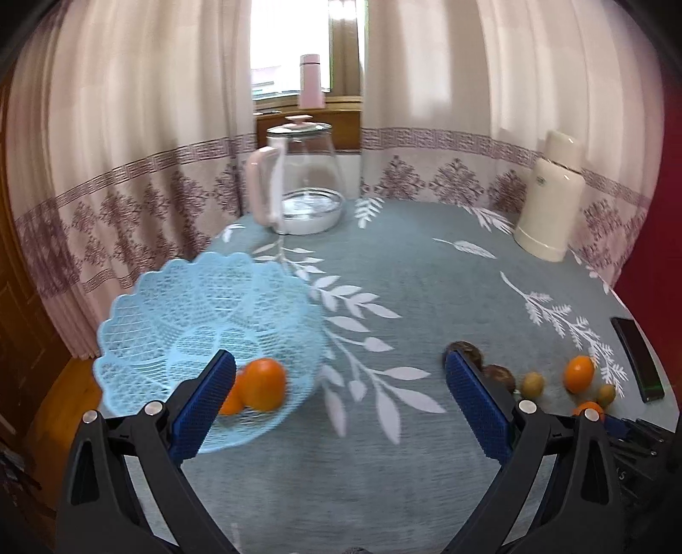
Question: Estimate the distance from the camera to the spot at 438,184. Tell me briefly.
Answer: Close to 0.600 meters.

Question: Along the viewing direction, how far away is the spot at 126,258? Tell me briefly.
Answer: I'd say 0.760 meters.

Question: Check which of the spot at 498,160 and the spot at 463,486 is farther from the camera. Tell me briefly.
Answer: The spot at 498,160 is further away.

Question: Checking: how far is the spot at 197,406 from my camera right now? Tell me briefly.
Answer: About 0.073 meters.

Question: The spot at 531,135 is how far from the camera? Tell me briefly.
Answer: Roughly 0.469 meters from the viewpoint.

